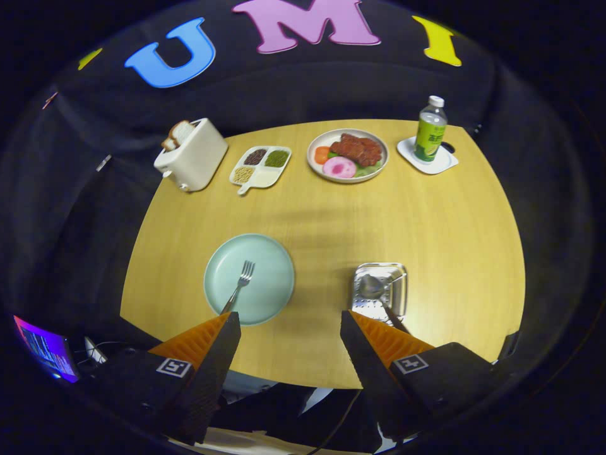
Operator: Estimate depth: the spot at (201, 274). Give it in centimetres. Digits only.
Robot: 42.7
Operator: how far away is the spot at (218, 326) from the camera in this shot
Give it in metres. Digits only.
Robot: 0.110
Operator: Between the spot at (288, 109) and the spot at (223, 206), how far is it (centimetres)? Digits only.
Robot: 45.3
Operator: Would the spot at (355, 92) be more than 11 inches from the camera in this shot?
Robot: Yes
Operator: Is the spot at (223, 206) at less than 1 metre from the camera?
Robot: Yes
